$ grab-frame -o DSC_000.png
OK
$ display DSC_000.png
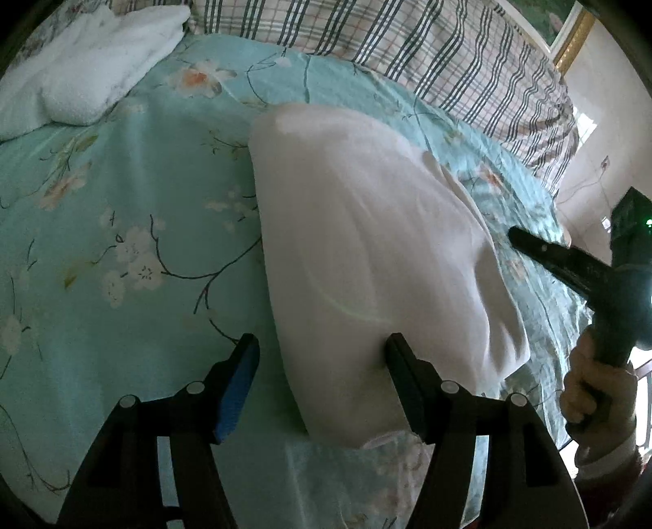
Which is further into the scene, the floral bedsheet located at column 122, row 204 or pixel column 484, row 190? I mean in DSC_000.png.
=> Pixel column 484, row 190
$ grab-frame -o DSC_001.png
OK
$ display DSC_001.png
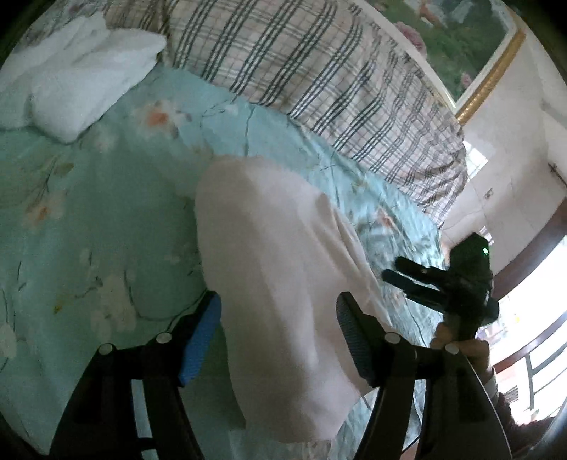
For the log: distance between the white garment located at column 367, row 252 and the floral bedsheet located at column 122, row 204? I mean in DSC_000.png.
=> 0.181 m
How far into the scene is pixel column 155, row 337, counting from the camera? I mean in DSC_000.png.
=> 0.118 m
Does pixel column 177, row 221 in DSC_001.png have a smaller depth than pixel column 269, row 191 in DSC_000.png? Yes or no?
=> No
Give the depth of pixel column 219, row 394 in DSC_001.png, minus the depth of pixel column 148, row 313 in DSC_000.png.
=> 0.023 m
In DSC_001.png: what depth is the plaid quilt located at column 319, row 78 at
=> 0.412 m
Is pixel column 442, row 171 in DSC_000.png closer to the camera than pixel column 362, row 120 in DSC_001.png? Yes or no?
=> Yes
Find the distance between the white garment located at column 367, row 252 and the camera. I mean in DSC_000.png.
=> 0.133 m
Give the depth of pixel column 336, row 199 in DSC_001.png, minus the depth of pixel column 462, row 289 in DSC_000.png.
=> 0.321 m
